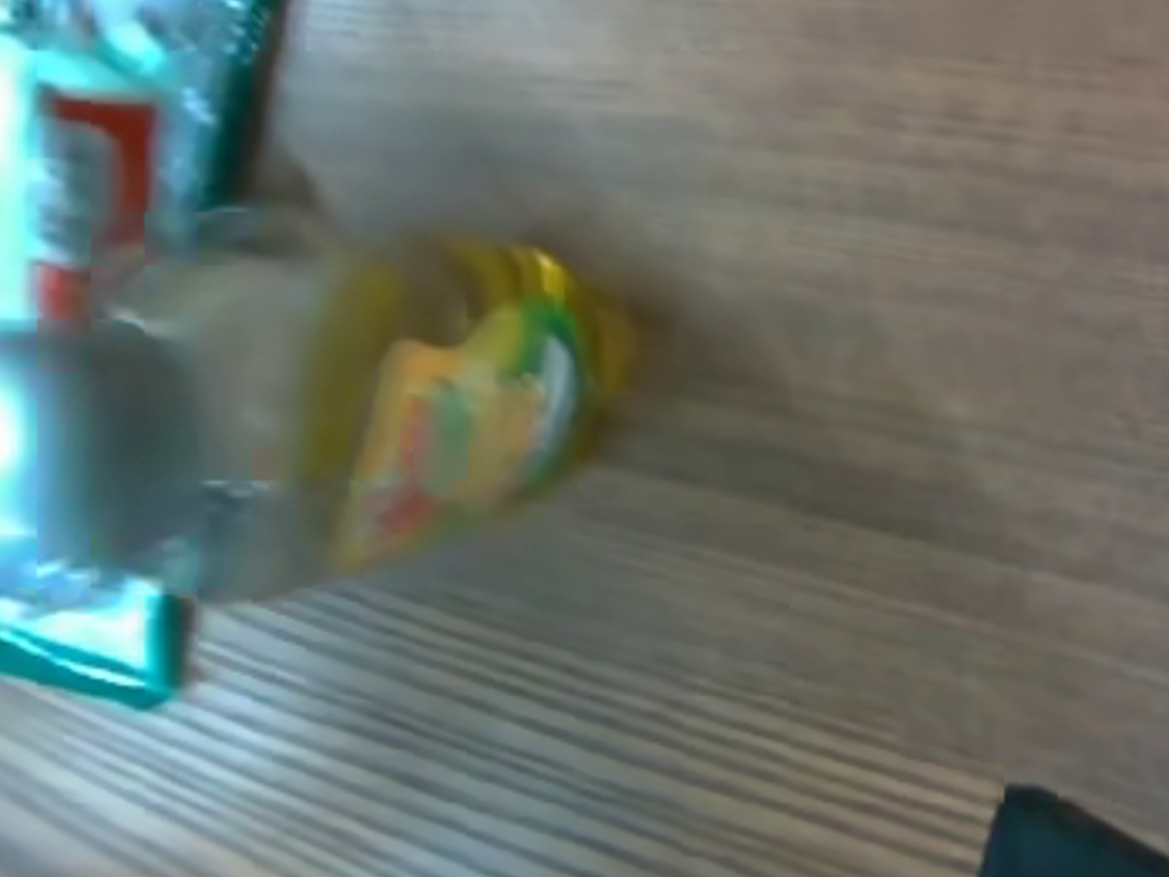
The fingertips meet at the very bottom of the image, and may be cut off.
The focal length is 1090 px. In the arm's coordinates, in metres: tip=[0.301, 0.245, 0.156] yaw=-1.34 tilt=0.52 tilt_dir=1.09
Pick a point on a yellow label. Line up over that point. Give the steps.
Yellow label: at (398, 438)
Going straight down, the gripper lands at: (751, 527)
Offset right in the picture: about -0.038 m
Offset up in the picture: about 0.027 m
Picture right, in the arm's axes = (cos(yaw), sin(yaw)) = (cos(-1.34), sin(-1.34)) = (0.229, -0.973)
Picture up, in the arm's axes = (-sin(yaw), cos(yaw)) = (0.973, 0.229)
Move = offset right * picture right + offset up * picture up = -0.038 * (0.229, -0.973) + 0.027 * (0.973, 0.229) = (0.018, 0.043) m
Goal = tip + move = (0.301, 0.245) + (0.018, 0.043) = (0.319, 0.288) m
Length of the move = sqrt(0.018^2 + 0.043^2) = 0.047 m
Lined up already (within 0.02 m)? 0.047 >= 0.02, so no
